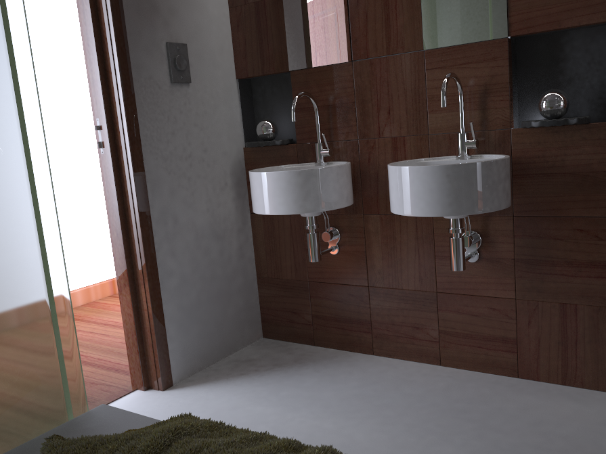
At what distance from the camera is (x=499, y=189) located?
193 centimetres

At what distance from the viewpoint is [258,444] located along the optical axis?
3.40ft

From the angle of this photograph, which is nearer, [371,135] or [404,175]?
[404,175]

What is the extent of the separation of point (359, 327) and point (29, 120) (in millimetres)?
1795

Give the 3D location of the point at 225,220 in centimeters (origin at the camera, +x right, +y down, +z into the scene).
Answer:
(-36, -3, 278)

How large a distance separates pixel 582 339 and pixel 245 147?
168 cm

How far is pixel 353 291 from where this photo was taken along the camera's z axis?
2657 mm

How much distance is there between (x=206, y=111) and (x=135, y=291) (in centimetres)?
84

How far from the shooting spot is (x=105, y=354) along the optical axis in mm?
2986

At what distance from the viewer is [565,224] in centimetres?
209

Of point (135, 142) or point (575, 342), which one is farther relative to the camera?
point (135, 142)

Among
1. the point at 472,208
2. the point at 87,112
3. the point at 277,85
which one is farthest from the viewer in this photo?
the point at 87,112

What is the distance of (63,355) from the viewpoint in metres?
1.28

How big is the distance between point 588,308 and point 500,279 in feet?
1.05

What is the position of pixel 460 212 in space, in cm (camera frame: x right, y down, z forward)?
(50, -5, 190)

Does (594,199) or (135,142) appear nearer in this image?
(594,199)

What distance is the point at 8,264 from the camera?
118 cm

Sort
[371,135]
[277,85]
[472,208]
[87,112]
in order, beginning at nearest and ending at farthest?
1. [472,208]
2. [371,135]
3. [277,85]
4. [87,112]

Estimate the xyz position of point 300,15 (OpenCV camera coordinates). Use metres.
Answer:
(-0.01, -0.90, 2.55)

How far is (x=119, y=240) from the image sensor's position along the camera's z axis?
7.93ft

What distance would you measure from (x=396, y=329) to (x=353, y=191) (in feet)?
2.04

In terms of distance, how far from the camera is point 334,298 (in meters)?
2.72

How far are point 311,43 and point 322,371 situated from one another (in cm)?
139
